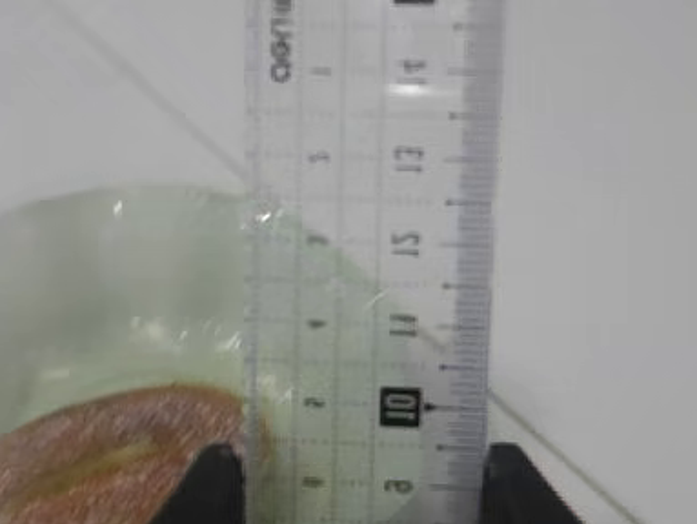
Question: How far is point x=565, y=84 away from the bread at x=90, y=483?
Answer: about 39.8 centimeters

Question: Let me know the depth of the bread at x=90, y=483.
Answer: about 29.9 centimeters

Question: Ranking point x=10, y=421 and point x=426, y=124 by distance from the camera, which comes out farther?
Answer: point x=10, y=421

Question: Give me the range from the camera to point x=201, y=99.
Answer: about 54.2 centimeters

